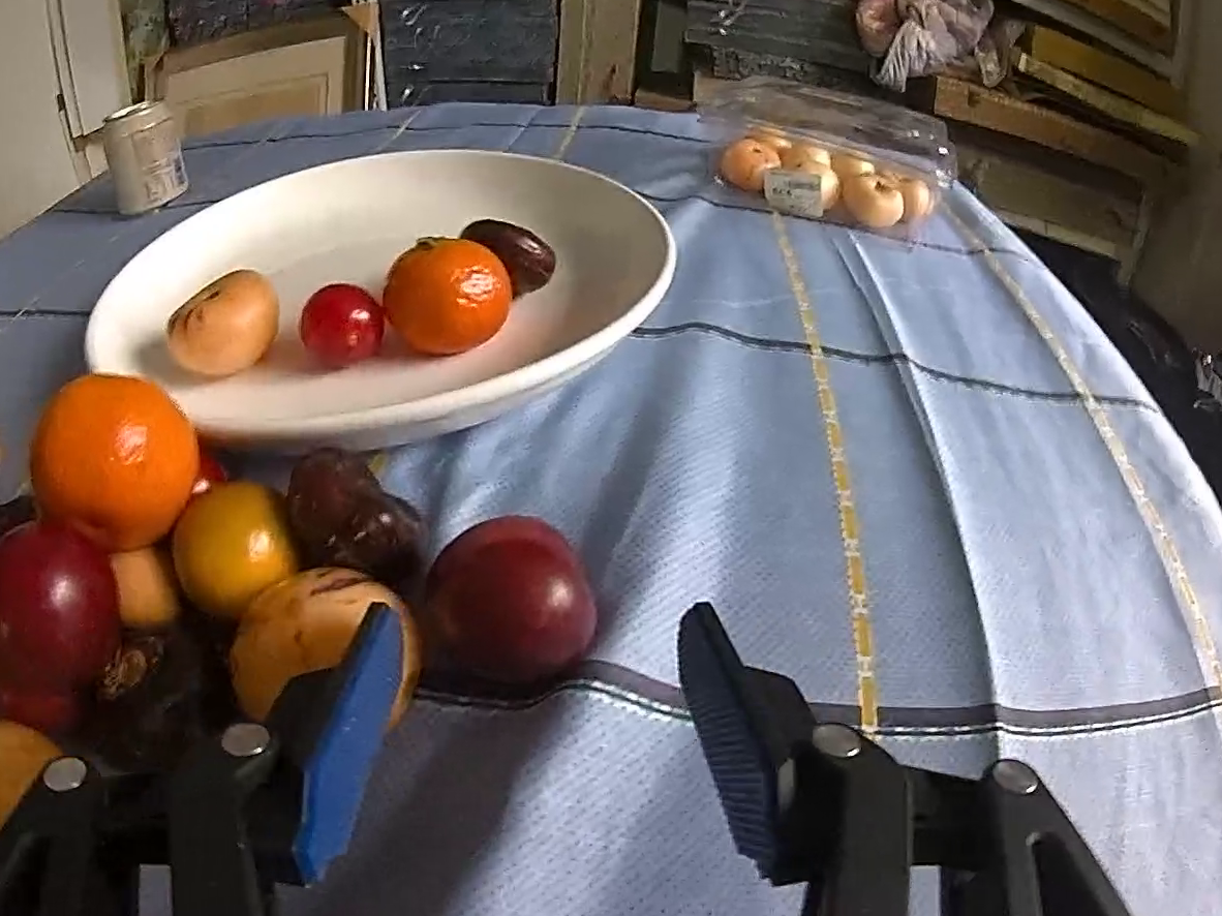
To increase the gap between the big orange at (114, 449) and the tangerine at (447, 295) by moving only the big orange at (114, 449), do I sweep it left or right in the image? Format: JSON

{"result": "left"}

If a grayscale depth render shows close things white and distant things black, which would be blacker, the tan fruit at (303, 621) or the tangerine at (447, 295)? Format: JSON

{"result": "the tangerine"}

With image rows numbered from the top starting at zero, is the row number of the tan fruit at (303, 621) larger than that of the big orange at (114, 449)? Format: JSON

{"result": "yes"}

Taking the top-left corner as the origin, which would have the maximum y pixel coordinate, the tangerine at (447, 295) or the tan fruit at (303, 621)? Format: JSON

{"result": "the tan fruit"}

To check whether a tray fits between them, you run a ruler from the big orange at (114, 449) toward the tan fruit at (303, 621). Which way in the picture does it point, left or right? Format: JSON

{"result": "right"}

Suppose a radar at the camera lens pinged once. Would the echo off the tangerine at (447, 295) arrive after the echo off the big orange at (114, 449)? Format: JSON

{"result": "yes"}

